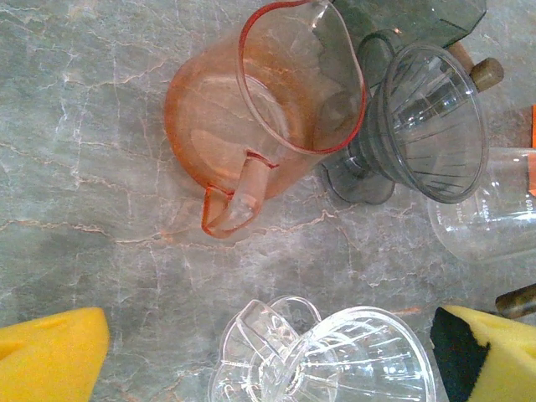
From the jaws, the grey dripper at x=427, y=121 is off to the right as seen in the photo.
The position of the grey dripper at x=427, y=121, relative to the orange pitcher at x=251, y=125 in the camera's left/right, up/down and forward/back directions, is 132 mm right, 27 mm up and 104 mm forward.
